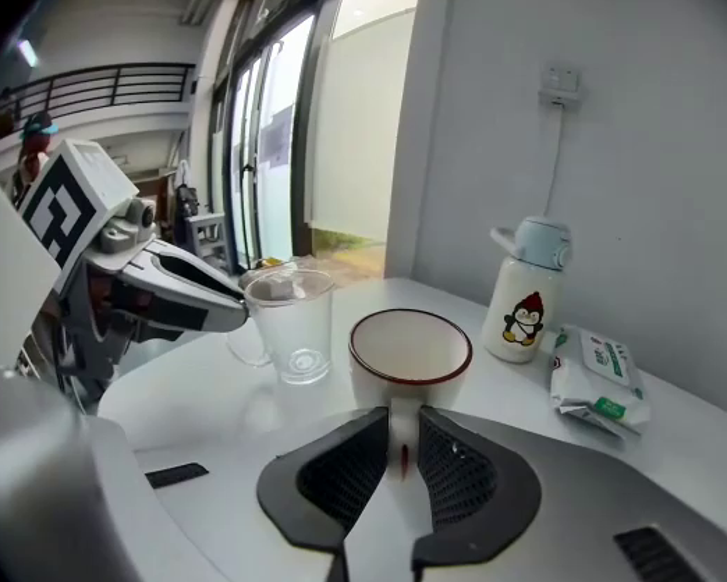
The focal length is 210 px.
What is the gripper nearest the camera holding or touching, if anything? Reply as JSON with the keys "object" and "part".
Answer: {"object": "white cup with a dark reddish rim", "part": "handle"}
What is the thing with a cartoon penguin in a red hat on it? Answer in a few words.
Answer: A white bottle with a light blue lid
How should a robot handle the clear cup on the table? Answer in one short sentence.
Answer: Grip it gently by its handle or sides and keep it upright, since it may be breakable.
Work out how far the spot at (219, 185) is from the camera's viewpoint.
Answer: 2457 mm
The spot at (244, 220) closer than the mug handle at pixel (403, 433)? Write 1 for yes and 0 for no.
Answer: 0
